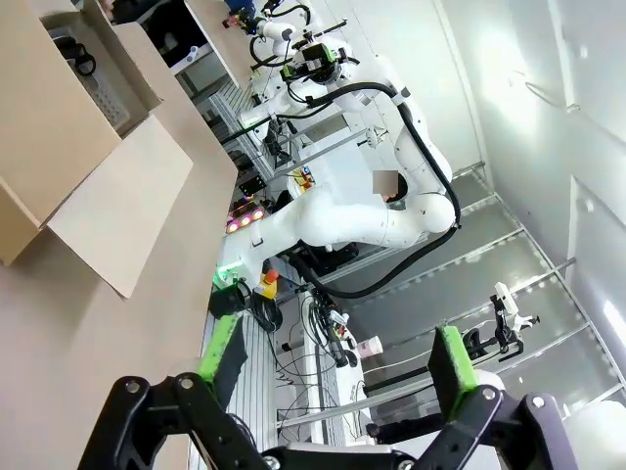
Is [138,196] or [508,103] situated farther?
[508,103]

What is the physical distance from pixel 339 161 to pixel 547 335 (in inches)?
77.09

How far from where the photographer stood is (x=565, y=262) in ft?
7.608

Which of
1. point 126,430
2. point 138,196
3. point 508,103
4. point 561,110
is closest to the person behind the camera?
point 126,430

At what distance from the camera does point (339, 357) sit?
1264 mm

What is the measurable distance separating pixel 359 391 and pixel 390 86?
45.01 inches

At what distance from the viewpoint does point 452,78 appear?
115.71 inches

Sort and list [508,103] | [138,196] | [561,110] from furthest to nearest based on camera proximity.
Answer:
[508,103] → [561,110] → [138,196]

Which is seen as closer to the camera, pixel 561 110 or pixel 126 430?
pixel 126 430

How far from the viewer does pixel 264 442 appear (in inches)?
30.99

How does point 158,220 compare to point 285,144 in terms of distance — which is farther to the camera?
point 285,144

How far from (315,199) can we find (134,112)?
52.2 centimetres

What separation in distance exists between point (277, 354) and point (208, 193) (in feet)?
1.840

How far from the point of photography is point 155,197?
48.7 centimetres

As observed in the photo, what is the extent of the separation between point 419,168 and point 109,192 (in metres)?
0.746

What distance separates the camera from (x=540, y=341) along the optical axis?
2148 millimetres

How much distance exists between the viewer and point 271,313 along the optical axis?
3.755 feet

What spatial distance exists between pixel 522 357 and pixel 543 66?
198.1cm

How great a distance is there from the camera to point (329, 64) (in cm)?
80.0

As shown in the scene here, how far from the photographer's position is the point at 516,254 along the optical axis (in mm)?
2677

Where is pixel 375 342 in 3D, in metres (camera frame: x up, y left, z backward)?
(-0.445, -0.270, -1.492)

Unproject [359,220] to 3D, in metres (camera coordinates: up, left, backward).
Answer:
(0.050, -0.120, -0.911)

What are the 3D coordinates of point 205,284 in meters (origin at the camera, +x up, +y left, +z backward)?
(-0.094, 0.227, -0.727)
